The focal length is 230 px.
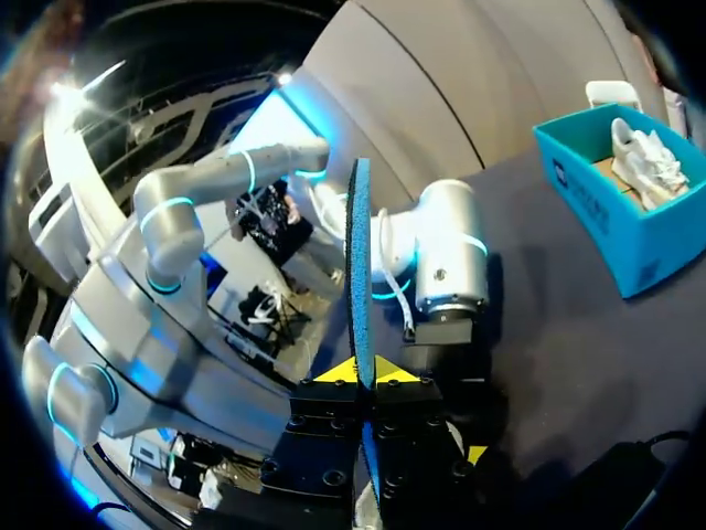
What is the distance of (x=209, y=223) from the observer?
2.33 metres

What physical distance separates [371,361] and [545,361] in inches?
10.79

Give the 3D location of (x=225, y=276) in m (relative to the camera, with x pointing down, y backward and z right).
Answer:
(0.057, -2.326, -1.649)

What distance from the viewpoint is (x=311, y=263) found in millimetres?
1710

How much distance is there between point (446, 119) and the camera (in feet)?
3.74

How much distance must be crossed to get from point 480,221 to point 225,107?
244.68 inches

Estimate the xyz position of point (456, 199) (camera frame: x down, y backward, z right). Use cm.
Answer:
(-10.0, -29.6, 12.2)

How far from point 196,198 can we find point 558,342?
0.65 m

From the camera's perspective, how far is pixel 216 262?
229.5cm

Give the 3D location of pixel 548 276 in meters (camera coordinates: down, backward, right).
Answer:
(0.008, -0.290, 0.289)

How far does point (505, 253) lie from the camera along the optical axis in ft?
1.26

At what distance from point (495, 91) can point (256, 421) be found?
200.4cm

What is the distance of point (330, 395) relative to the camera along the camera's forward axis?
7.9cm

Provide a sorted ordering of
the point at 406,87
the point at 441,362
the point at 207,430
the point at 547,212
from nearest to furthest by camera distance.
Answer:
1. the point at 441,362
2. the point at 547,212
3. the point at 207,430
4. the point at 406,87

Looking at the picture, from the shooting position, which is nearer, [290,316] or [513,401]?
[513,401]

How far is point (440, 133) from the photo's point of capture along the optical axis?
1242 millimetres

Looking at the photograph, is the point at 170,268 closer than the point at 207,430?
Yes

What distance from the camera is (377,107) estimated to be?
1.35 metres

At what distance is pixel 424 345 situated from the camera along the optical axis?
20.1cm

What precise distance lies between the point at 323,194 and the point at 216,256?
2.54m

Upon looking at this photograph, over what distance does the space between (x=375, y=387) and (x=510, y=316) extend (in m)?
0.30

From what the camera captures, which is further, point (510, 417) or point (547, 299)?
point (547, 299)

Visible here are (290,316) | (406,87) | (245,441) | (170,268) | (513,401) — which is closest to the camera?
(513,401)
